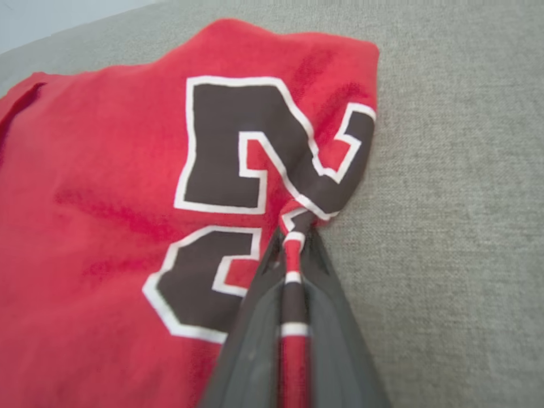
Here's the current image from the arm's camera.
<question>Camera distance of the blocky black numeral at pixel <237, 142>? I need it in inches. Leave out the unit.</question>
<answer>3.8</answer>
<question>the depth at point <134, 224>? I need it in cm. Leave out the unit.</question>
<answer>10.1</answer>
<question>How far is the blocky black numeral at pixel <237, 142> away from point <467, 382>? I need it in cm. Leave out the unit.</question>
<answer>9.9</answer>
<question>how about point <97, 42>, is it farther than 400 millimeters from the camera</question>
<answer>nope</answer>
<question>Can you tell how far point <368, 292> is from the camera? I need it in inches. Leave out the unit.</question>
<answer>3.2</answer>
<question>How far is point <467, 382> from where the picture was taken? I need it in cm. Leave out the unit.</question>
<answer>6.3</answer>
